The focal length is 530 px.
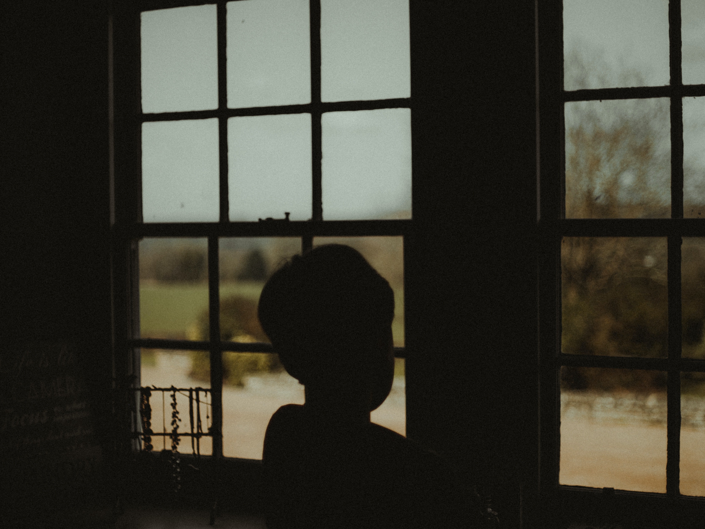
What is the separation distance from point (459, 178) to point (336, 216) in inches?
17.4

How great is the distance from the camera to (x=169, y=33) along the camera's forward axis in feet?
6.57

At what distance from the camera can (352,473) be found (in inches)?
31.3

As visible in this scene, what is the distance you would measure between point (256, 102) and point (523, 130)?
36.6 inches

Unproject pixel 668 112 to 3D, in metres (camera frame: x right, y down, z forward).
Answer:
(0.92, -0.44, 1.55)

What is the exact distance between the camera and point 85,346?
2.01 metres

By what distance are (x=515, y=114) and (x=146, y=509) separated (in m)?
1.80

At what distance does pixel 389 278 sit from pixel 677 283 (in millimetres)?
848

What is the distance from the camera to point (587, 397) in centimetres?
164

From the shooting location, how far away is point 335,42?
5.99 ft

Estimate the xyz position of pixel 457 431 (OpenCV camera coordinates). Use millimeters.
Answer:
(321, 512, 1635)

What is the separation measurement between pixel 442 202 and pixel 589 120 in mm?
506

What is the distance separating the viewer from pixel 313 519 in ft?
2.71

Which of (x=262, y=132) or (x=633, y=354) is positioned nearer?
(x=633, y=354)

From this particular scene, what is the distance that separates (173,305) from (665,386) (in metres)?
1.66

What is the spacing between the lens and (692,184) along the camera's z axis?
153 cm

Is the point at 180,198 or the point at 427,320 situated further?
the point at 180,198

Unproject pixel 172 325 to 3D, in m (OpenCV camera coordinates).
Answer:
(-0.69, 0.23, 2.04)

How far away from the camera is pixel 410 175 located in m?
1.75

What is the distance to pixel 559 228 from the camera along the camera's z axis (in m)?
1.61

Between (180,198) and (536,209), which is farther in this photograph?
(180,198)
